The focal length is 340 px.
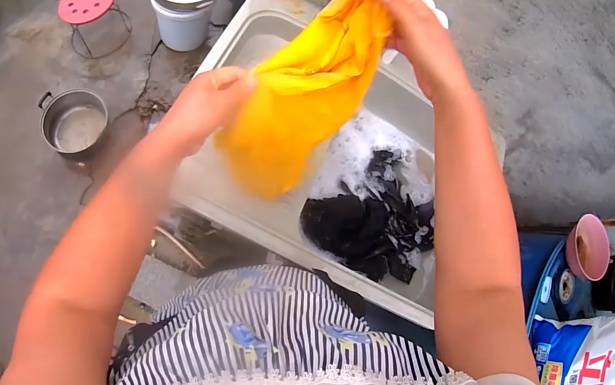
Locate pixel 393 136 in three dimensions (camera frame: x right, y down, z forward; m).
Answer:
(0.259, -0.162, 0.991)

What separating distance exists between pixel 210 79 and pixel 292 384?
1.096 feet

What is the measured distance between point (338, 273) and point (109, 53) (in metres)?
1.799

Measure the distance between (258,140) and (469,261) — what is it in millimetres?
317

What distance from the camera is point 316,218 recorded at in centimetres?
82.3

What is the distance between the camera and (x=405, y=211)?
90.9 cm

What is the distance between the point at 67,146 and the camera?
4.608 feet

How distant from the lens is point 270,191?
1.936ft

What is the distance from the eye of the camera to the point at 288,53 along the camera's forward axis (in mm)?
418

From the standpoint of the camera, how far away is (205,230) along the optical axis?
1.479 meters

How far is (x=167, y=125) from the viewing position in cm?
35.0

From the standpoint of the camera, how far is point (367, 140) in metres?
0.946

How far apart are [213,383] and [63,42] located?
2202 mm

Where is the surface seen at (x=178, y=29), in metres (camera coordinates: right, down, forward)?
(-0.633, -0.860, 1.549)

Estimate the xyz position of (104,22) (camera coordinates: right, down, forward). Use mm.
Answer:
(-1194, -1080, 1660)

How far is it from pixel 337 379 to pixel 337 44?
0.366 meters

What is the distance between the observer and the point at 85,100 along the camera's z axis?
1462 mm

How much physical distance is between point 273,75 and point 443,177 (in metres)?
0.237
